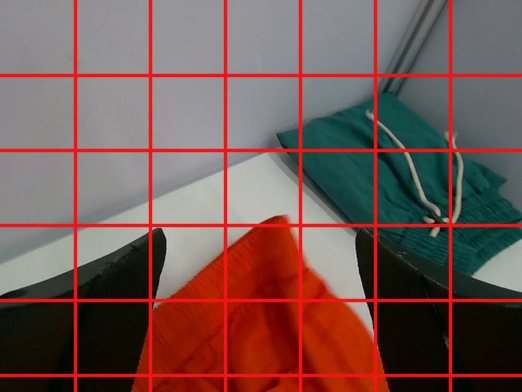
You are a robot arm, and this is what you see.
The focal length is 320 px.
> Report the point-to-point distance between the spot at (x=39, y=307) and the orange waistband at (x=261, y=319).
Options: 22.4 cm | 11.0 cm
22.4 cm
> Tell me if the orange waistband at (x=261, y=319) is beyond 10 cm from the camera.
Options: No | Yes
Yes
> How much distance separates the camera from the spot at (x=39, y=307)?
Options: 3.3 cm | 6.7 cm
6.7 cm
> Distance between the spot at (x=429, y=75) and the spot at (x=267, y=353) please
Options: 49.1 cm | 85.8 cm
49.1 cm
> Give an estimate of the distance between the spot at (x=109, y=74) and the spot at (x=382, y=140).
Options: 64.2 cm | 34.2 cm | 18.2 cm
34.2 cm
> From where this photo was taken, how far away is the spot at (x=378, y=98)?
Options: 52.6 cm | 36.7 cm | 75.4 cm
52.6 cm
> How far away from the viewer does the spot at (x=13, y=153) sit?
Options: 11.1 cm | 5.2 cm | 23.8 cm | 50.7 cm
23.8 cm
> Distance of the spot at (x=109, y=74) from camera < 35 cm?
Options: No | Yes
Yes
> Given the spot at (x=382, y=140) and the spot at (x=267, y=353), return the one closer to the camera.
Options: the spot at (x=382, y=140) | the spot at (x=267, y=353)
the spot at (x=267, y=353)
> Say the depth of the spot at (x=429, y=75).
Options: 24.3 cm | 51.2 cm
51.2 cm
